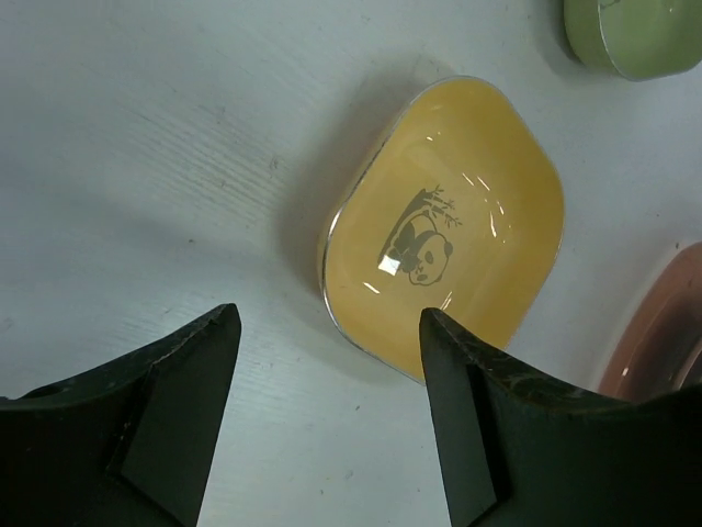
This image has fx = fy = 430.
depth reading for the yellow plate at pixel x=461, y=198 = 10.1 in
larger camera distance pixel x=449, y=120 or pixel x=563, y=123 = pixel x=563, y=123
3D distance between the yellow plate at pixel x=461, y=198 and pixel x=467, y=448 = 7.5 in
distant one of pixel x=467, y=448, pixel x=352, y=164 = pixel x=352, y=164
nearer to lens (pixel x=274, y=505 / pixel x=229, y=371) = pixel x=229, y=371
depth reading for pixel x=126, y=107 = 6.6 in
